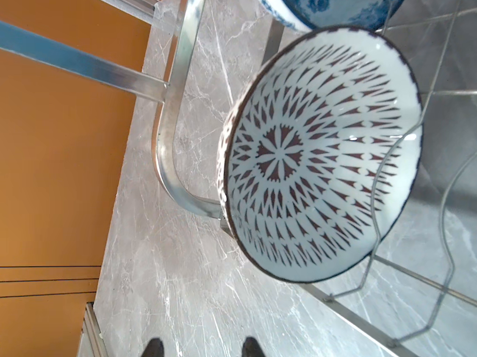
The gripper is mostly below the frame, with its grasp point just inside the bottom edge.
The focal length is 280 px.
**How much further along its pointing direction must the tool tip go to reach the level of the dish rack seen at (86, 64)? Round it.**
10 cm

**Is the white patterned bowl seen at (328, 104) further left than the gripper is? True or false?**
false

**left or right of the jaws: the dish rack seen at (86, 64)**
left

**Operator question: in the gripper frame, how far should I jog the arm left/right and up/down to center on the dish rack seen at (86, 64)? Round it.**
left 6 cm, up 8 cm

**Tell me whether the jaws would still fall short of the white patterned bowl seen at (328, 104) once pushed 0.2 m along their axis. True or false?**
false

